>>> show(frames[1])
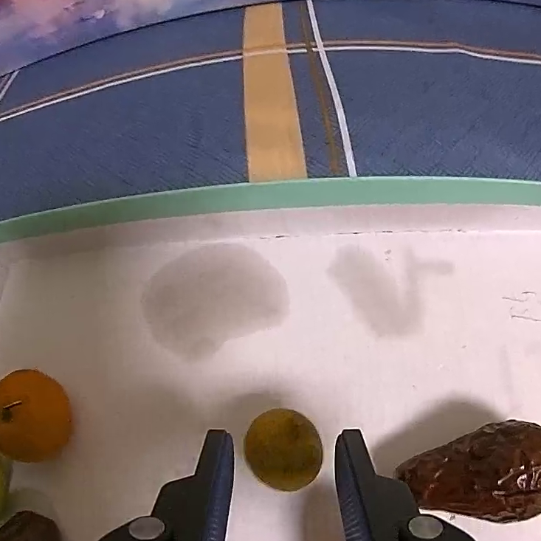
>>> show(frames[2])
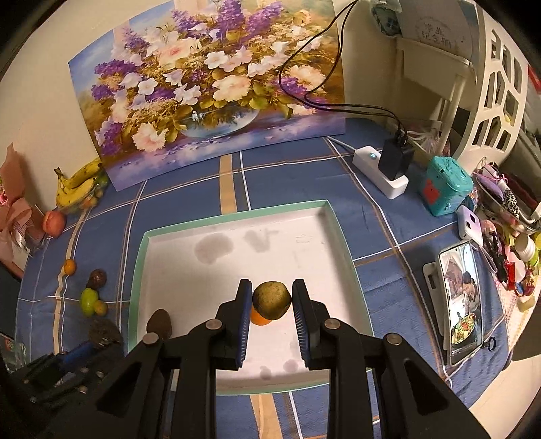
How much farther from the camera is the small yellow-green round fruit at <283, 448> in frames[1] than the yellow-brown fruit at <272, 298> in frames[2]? 2.3 centimeters
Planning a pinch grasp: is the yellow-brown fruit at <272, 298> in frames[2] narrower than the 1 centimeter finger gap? no
